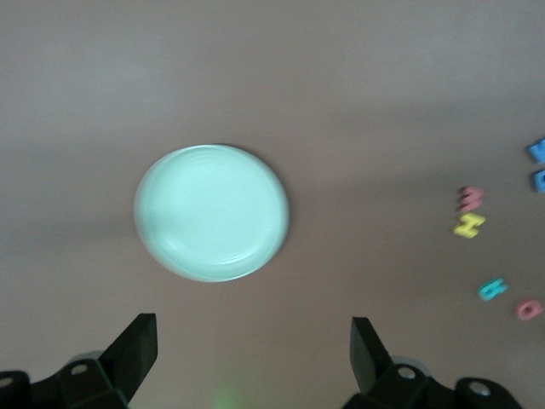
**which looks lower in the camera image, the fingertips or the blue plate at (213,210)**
The fingertips

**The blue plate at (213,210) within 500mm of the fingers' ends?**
Yes

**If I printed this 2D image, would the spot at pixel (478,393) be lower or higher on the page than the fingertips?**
Lower

